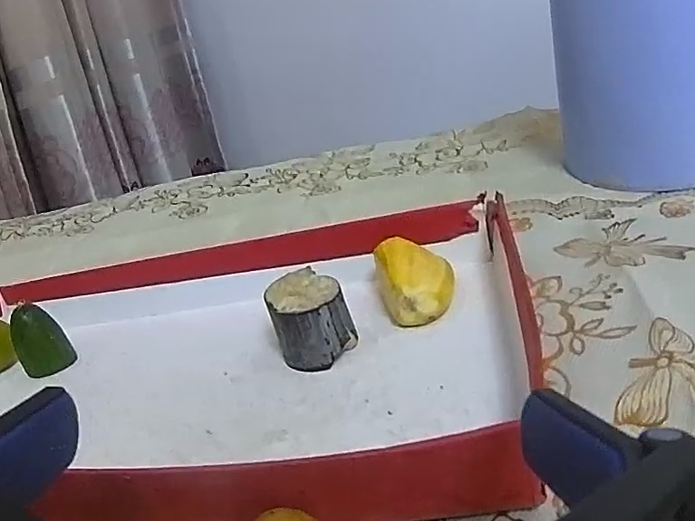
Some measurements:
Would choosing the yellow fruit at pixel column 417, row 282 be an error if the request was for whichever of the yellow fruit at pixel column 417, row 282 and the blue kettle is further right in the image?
yes

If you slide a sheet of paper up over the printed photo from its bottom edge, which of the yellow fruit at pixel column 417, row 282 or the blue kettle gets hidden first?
the yellow fruit

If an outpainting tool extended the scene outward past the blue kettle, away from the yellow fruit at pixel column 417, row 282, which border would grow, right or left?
right

